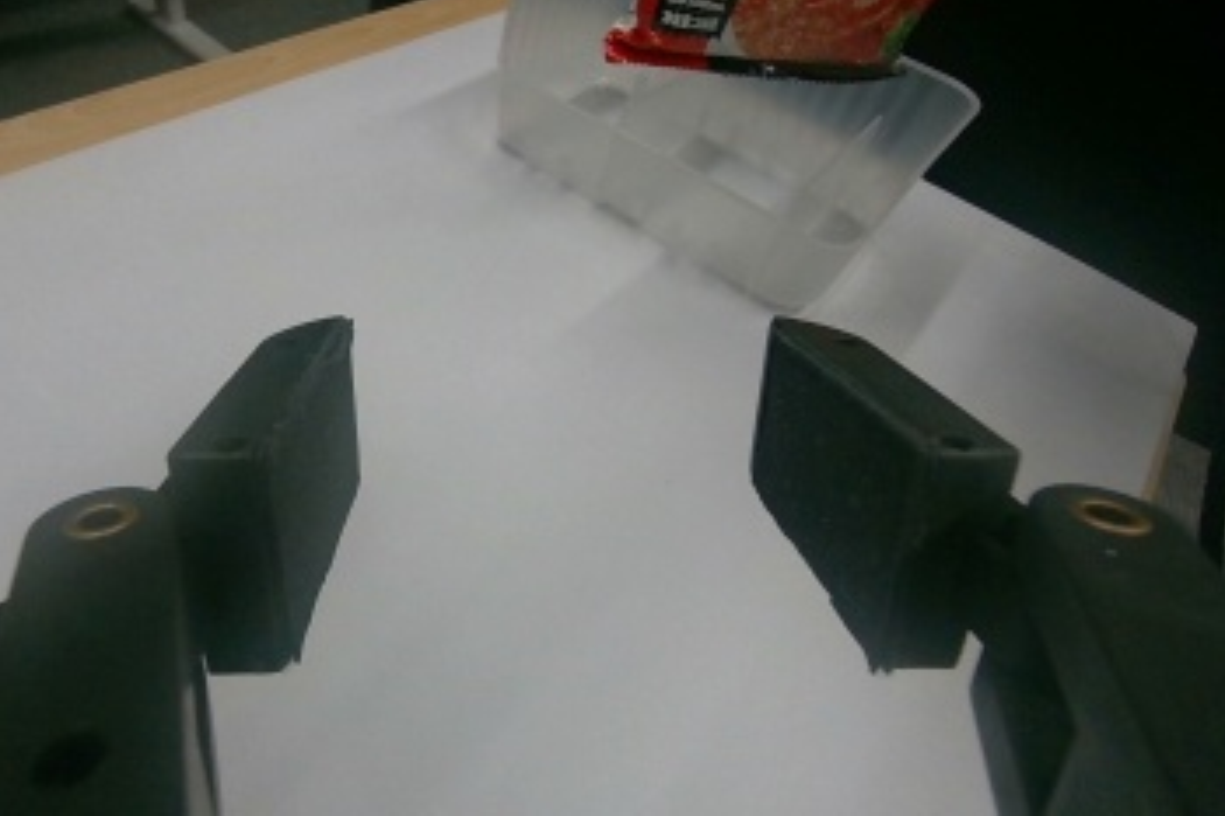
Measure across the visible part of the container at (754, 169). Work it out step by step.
Actual span: about 23.3 cm
Opposite edges: (501, 79), (896, 200)
Apparent span = sqrt((896 - 501)^2 + (200 - 79)^2) = 413 px
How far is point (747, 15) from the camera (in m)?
0.32
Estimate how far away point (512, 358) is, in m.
0.35
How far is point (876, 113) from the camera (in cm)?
42.9
